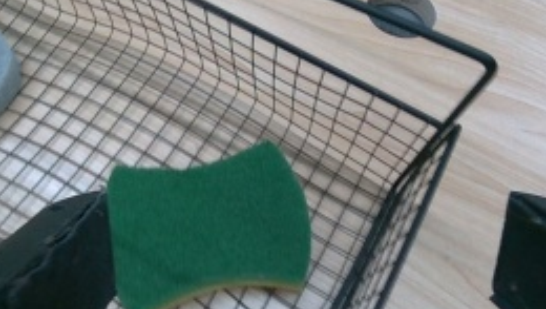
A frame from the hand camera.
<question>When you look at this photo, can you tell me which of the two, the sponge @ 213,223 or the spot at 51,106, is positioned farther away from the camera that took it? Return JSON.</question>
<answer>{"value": "spot at 51,106"}</answer>
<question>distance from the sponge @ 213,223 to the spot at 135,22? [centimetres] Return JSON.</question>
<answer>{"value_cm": 15.9}</answer>
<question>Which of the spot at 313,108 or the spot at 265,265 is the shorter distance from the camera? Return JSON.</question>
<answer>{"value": "spot at 265,265"}</answer>
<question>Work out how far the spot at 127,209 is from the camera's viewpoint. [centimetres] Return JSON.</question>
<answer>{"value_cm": 21.7}</answer>
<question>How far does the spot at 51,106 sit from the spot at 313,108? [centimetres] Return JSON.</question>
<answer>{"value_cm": 15.9}</answer>
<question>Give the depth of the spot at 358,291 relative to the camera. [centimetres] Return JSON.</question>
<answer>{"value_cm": 23.2}</answer>
